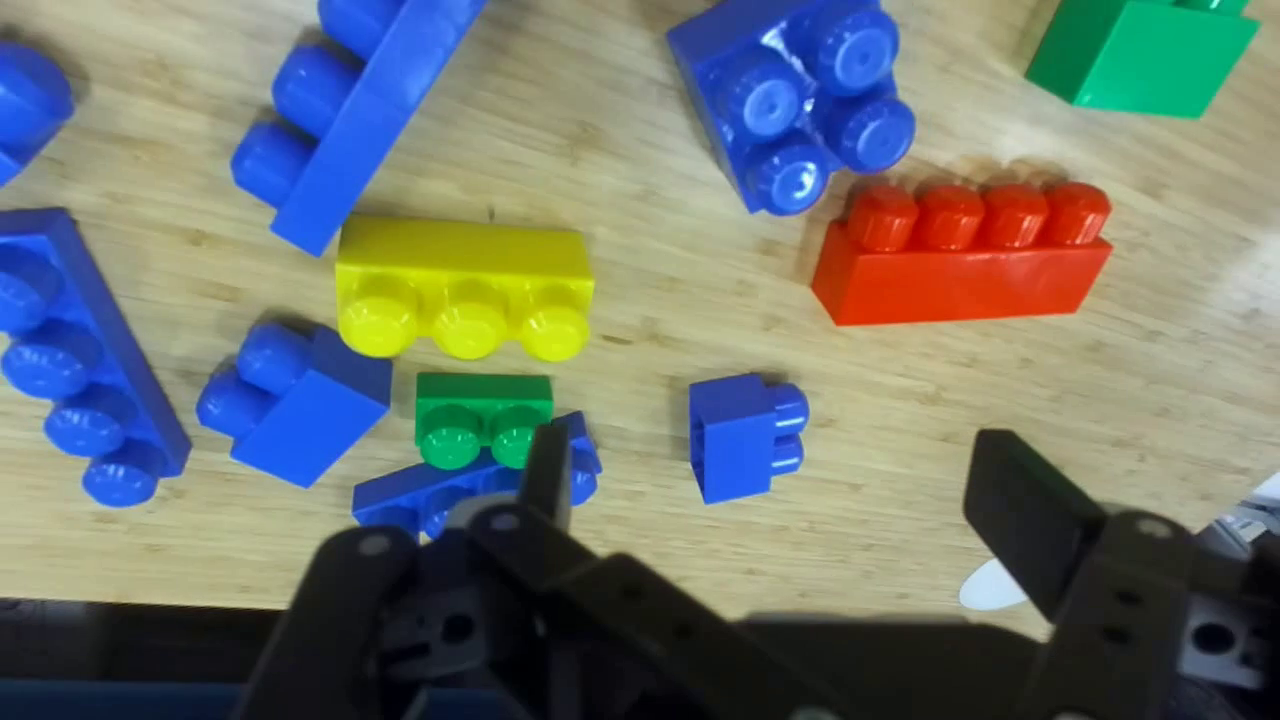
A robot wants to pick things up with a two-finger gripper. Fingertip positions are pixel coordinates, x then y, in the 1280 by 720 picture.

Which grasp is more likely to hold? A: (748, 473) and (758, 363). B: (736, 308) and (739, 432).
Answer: A

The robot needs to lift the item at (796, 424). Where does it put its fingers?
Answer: [[670, 445], [817, 384]]

